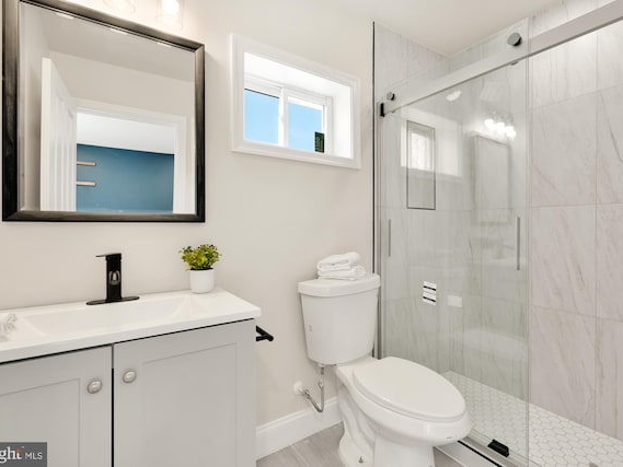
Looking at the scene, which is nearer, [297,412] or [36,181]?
[36,181]

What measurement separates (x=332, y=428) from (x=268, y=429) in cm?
41

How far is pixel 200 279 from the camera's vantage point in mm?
1325

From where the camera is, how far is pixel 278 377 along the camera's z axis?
167 cm

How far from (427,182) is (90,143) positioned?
160cm

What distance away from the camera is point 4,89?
3.61ft

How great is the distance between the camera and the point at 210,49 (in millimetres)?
1473

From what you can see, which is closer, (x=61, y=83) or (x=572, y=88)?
(x=61, y=83)

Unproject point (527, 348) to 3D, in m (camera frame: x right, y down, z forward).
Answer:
(0.94, 0.50, 1.36)

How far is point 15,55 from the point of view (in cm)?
112

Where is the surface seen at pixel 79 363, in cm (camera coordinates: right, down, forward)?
(-59, 33, 84)

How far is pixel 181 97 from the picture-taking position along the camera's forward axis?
1396 millimetres

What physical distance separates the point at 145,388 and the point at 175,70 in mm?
1233

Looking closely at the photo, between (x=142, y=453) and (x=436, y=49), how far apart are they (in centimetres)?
280

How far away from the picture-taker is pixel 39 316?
1059mm

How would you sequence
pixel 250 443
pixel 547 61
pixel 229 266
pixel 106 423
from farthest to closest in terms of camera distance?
pixel 547 61 → pixel 229 266 → pixel 250 443 → pixel 106 423

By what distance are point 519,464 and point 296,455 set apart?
3.33ft

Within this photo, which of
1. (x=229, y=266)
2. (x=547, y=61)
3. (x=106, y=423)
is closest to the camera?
(x=106, y=423)

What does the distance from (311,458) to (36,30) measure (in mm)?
2118

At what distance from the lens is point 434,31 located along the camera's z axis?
2.11 m

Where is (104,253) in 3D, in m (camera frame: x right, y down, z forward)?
(-0.80, 0.08, 1.27)

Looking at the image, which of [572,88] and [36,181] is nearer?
[36,181]

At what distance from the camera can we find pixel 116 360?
2.88 feet
